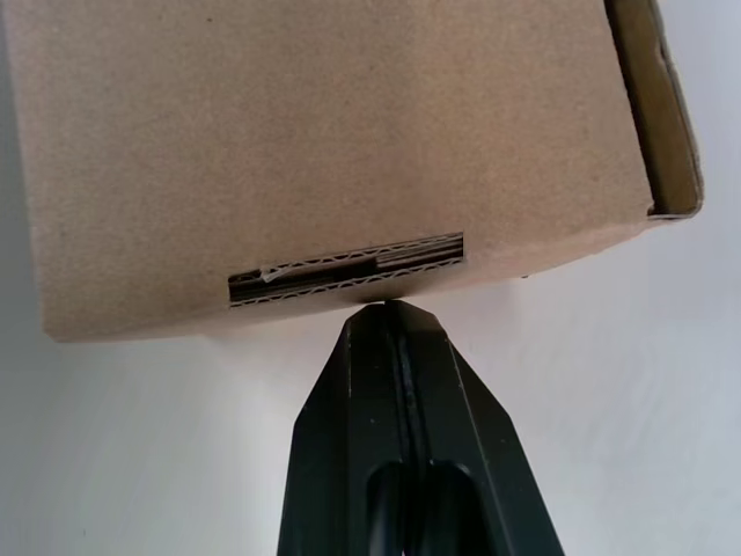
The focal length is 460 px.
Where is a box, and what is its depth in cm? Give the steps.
Position in the image: (324, 139)
Edge pixels: (25, 172), (690, 123)
Apparent size = sqrt((690 - 25)^2 + (172 - 123)^2) = 667 px
True size ≈ 9.9 cm
Distance = focal length * true size / apparent size = 460 * 9.9 / 667 = 6.8 cm
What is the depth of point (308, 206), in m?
0.061
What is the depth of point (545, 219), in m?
0.064
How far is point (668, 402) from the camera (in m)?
0.130
